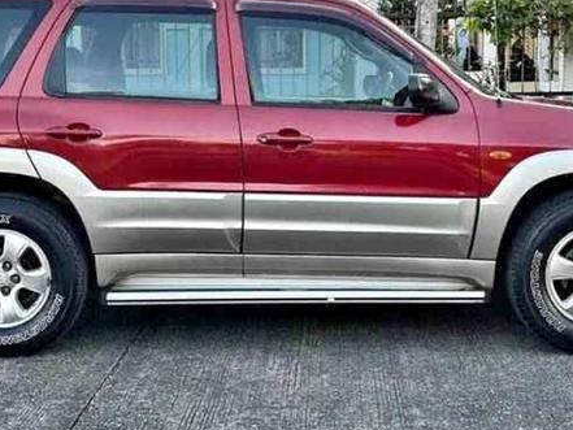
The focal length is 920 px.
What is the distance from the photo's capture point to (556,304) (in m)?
4.66

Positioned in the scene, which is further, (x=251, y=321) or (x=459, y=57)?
(x=459, y=57)

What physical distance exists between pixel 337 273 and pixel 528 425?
4.19ft

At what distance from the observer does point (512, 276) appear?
4659mm

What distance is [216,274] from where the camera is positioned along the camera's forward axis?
4746mm

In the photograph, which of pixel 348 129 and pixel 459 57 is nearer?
pixel 348 129

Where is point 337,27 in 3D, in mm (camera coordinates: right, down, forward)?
(263, -974, 4715)

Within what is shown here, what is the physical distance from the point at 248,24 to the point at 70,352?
195 centimetres

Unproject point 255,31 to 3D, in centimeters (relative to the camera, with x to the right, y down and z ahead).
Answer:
(-16, -96, 472)

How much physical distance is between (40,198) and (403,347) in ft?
6.71

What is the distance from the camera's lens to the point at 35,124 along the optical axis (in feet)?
15.0

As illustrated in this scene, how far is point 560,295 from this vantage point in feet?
15.5

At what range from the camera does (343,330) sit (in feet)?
17.0

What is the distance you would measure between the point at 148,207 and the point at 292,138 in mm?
802

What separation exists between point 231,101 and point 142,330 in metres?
1.46

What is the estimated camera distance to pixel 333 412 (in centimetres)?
401

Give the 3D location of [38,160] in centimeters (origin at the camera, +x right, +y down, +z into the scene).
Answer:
(-125, -27, 456)

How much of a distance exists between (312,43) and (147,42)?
2.82 ft

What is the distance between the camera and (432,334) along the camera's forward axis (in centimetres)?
511

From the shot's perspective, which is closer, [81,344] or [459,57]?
[81,344]

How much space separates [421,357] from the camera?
4724 mm
